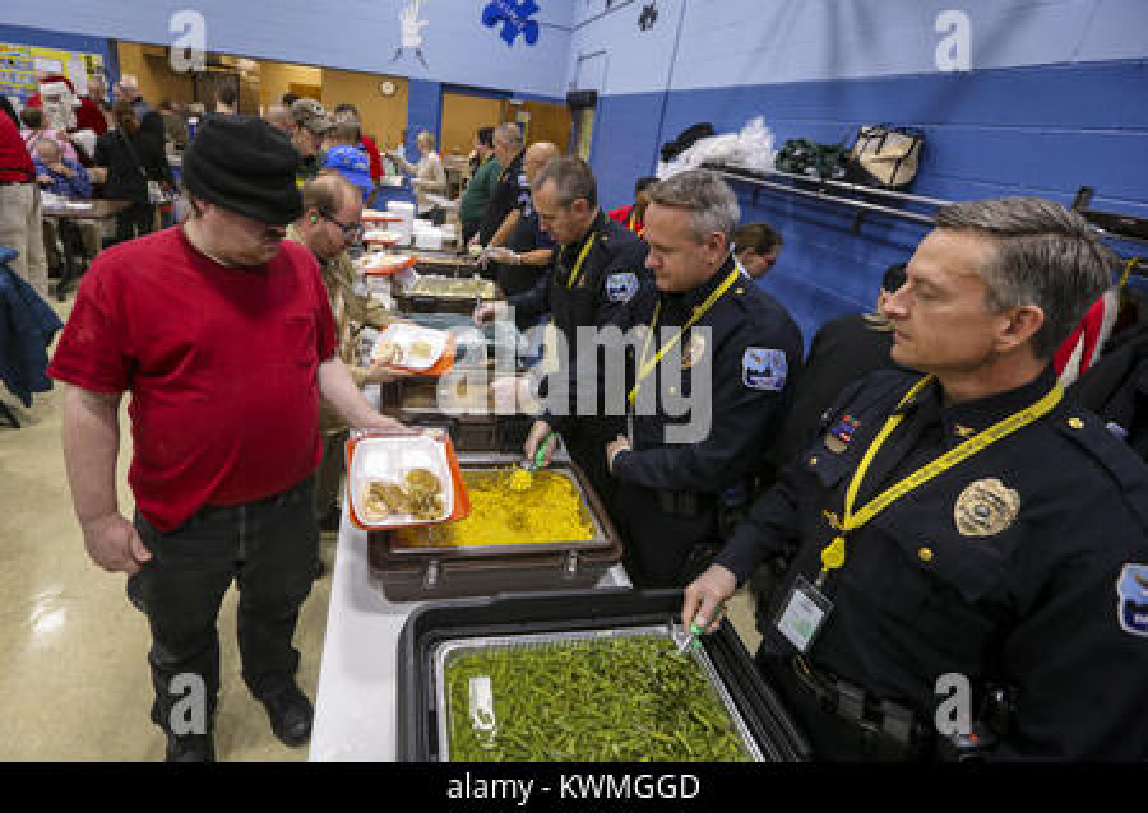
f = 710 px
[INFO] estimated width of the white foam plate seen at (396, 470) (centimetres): 21.2
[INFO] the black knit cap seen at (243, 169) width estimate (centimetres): 21.3
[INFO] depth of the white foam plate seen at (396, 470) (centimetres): 143.4
